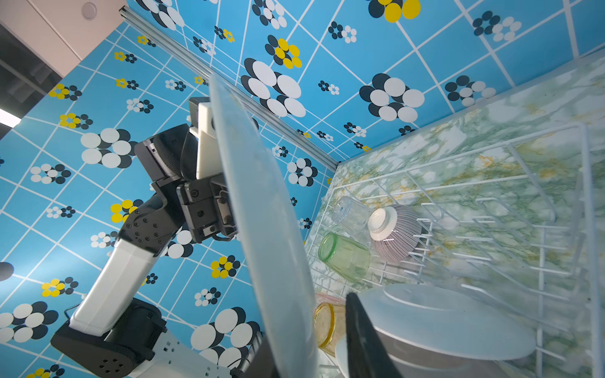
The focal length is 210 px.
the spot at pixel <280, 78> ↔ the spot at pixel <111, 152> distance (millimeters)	602
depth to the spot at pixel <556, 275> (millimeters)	237
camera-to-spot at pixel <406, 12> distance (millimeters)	406
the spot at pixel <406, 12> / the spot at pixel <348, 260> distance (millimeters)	473
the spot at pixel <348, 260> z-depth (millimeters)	443
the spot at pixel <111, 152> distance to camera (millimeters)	692
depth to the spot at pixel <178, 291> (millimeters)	729
